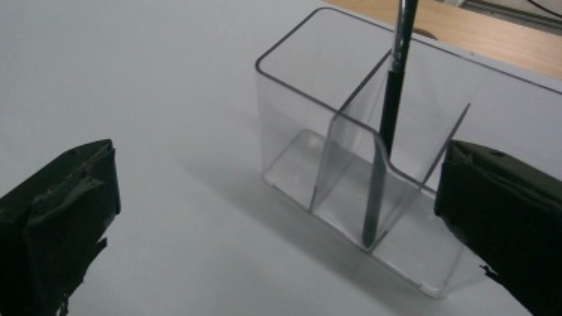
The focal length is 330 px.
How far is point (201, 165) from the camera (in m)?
0.238
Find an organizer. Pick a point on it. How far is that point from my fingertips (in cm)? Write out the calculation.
Where the fingertips would meet: pixel (270, 155), depth ≈ 11.2 cm
Organizer: pixel (468, 102), depth ≈ 15.3 cm
Ahead = object depth - fingertip depth = 15.3 - 11.2 = 4.1 cm
Right of the fingertips ≈ 9.7 cm
Down from the fingertips ≈ -2.2 cm
Straight-line distance = √(ahead² + right² + down²) = √(4.1² + 9.7² + (-2.2)²) = 10.8 cm
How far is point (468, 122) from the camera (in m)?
0.160
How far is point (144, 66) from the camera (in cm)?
30.7
